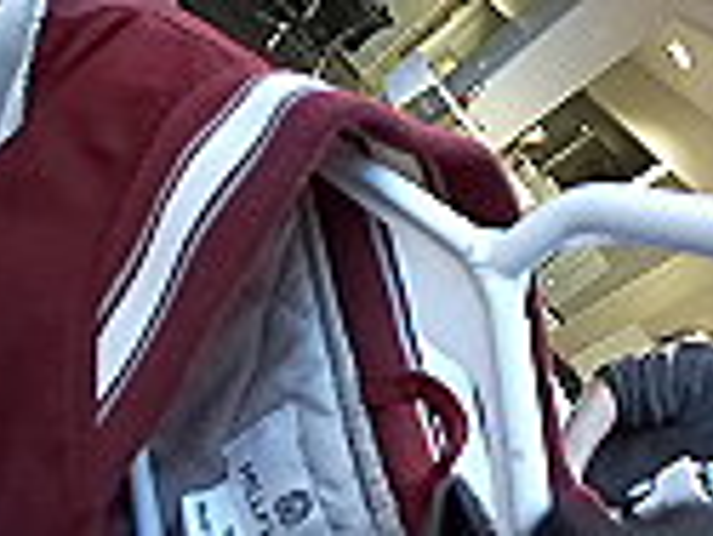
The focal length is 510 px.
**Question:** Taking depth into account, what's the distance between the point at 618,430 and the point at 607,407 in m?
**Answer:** 0.049 m

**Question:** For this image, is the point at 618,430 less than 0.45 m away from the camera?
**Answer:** no

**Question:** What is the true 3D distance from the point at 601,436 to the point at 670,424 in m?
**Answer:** 0.122 m

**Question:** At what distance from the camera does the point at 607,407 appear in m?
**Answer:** 0.957 m

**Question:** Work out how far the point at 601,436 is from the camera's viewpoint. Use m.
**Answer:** 0.942 m

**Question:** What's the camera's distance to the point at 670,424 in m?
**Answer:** 0.909 m

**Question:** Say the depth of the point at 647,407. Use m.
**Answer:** 0.929 m

